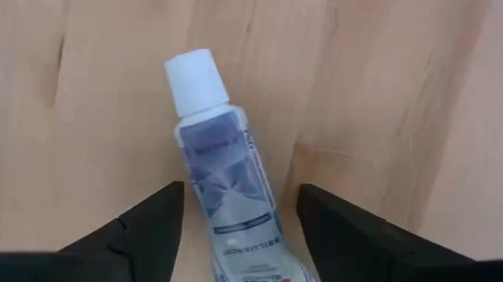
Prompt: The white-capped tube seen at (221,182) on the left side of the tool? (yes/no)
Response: yes

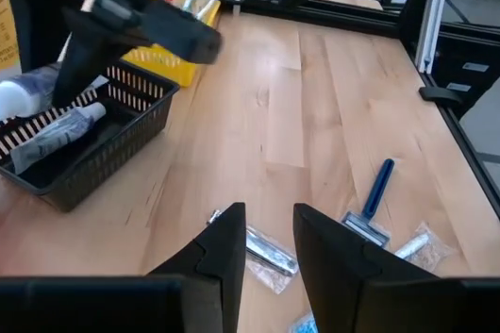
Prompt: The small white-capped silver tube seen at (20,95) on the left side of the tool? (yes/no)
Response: yes

